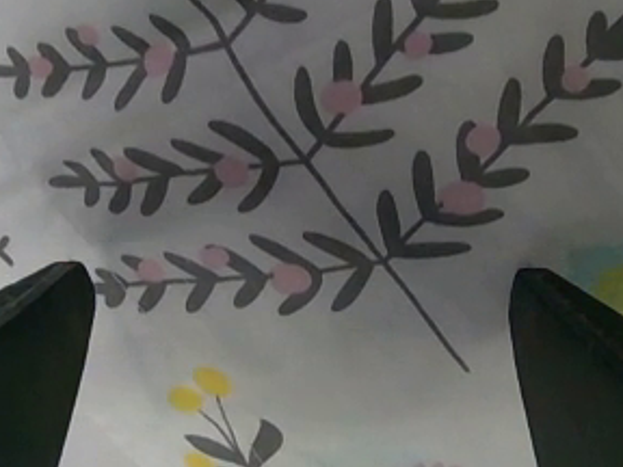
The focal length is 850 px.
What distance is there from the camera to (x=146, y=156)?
0.482 ft

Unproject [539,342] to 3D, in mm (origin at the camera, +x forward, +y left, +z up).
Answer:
(132, -36, -17)

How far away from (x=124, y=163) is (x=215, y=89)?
0.076 feet

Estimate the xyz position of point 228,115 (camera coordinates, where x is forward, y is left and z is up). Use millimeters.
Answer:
(140, 14, 20)

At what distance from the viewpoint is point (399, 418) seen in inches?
6.73

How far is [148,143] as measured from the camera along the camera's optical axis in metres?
0.145

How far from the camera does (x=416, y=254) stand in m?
0.149

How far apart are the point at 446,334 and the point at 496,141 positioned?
1.61 inches

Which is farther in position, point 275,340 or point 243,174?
point 275,340

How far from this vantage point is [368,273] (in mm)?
153

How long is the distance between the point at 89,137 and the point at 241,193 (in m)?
0.028

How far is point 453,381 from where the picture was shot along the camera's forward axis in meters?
0.163

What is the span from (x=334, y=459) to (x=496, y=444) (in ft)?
0.112

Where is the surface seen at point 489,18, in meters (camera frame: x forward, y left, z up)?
(0.123, -0.026, 0.032)

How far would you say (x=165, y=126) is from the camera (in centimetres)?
14.3

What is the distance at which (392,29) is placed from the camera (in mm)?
127

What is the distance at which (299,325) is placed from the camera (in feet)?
0.532

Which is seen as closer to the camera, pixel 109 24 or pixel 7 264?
pixel 109 24

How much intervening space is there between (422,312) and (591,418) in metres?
0.052
